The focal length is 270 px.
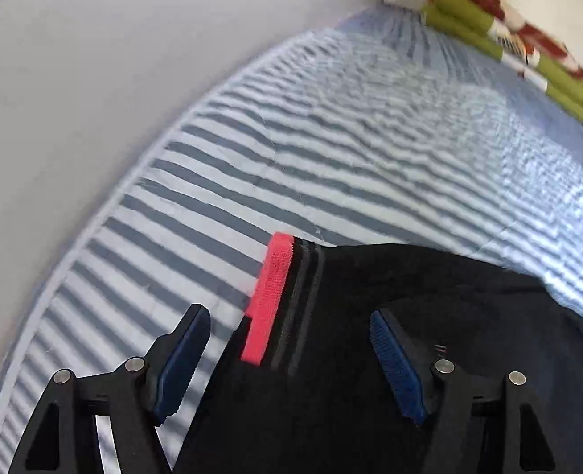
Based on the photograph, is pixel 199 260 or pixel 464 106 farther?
pixel 464 106

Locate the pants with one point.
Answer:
(378,377)

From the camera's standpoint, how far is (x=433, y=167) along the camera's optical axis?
0.247m

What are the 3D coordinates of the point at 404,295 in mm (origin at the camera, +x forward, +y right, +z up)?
(169, 75, -39)

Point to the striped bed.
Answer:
[333,146]

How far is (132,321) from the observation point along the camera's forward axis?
17.5cm

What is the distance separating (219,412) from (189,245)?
0.419 ft

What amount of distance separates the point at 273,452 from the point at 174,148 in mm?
276

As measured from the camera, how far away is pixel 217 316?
17.7 cm

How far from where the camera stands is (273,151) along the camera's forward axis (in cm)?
25.1

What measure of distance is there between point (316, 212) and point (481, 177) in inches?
8.14

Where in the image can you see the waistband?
(266, 297)

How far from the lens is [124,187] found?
23.6 cm

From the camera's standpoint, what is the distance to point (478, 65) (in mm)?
545

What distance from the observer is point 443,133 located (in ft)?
0.928

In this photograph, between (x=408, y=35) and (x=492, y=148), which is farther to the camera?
(x=408, y=35)

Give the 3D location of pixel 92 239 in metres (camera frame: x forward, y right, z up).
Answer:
(0.206, -0.183, -0.003)

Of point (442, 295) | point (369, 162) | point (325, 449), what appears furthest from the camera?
point (369, 162)

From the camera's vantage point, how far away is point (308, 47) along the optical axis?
403 millimetres

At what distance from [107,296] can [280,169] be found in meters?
0.185
